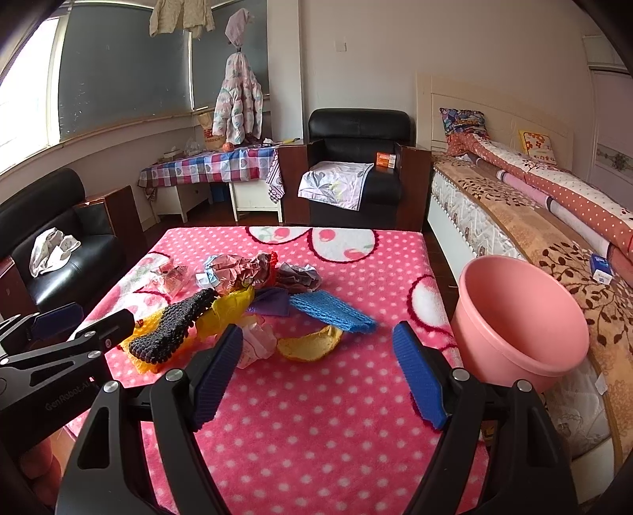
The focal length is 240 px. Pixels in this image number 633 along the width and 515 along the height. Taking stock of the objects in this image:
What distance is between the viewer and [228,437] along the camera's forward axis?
0.155 meters

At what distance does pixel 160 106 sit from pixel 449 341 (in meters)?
2.653

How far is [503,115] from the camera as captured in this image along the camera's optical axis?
4.326ft

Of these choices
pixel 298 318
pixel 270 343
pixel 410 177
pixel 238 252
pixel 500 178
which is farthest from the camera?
pixel 410 177

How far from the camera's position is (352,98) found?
5.663ft

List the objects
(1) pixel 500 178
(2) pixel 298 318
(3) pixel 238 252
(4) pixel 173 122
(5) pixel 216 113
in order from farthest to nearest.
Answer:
(4) pixel 173 122, (5) pixel 216 113, (1) pixel 500 178, (3) pixel 238 252, (2) pixel 298 318

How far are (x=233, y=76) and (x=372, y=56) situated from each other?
3.772 feet

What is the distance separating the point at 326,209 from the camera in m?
1.509

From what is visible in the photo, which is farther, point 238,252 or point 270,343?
point 238,252

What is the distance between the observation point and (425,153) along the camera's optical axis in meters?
1.204

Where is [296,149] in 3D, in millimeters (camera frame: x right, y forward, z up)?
(-129, 1366, 674)

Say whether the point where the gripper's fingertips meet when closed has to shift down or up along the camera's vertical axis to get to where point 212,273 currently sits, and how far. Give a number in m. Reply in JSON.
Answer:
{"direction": "up", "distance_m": 0.022}

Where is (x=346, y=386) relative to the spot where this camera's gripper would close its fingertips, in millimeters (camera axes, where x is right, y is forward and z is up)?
(25, 74, -79)

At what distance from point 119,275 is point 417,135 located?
2.213 meters

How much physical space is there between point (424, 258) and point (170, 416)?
38.2 centimetres

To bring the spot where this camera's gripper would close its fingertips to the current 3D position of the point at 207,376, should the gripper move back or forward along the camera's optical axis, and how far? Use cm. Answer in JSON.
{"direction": "back", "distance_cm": 5.7}

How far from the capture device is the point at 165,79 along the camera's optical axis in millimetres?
1536

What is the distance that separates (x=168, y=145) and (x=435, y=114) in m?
2.403

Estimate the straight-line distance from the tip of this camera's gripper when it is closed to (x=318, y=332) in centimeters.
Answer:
12.3

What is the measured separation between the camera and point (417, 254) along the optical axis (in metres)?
0.375

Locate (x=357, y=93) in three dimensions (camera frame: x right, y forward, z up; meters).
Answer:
(0.339, 1.694, 1.416)

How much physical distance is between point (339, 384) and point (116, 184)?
7.017ft

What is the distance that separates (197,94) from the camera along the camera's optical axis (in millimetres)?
1937

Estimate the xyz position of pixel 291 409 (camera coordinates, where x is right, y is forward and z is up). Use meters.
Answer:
(-0.023, 0.184, -0.129)

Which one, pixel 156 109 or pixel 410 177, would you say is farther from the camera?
pixel 156 109

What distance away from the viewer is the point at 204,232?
46.2 centimetres

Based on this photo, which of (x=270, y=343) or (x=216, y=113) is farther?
(x=216, y=113)
